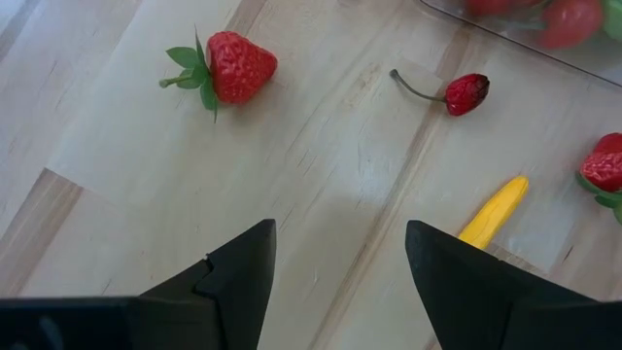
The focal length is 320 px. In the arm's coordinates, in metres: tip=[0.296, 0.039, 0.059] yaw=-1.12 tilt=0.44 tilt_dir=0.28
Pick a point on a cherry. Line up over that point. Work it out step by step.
Cherry: at (465, 91)
Spot straight below the gripper: (324, 223)
Error right in the image ≈ 0.068 m
Error up in the image ≈ 0.066 m
Image right, in the arm's axes = (cos(yaw), sin(yaw)) = (cos(-1.12), sin(-1.12)) = (0.436, -0.900)
Image up, in the arm's axes = (-sin(yaw), cos(yaw)) = (0.900, 0.436)
Move = error right * image right + error up * image up = 0.068 * (0.436, -0.900) + 0.066 * (0.900, 0.436) = (0.089, -0.032) m
New position = tip + move = (0.296, 0.039) + (0.089, -0.032) = (0.385, 0.007) m
Length of the move = sqrt(0.089^2 + (-0.032)^2) = 0.095 m
Already lined up (within 0.02 m)? 0.095 >= 0.02, so no
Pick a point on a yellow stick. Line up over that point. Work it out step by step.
Yellow stick: at (494, 210)
Spot straight below the gripper: (324, 223)
Error right in the image ≈ 0.088 m
Error up in the image ≈ 0.006 m
Image right, in the arm's axes = (cos(yaw), sin(yaw)) = (cos(-1.12), sin(-1.12)) = (0.436, -0.900)
Image up, in the arm's axes = (-sin(yaw), cos(yaw)) = (0.900, 0.436)
Move = error right * image right + error up * image up = 0.088 * (0.436, -0.900) + 0.006 * (0.900, 0.436) = (0.044, -0.077) m
New position = tip + move = (0.296, 0.039) + (0.044, -0.077) = (0.340, -0.038) m
Length of the move = sqrt(0.044^2 + (-0.077)^2) = 0.089 m
Already lined up (within 0.02 m)? 0.089 >= 0.02, so no
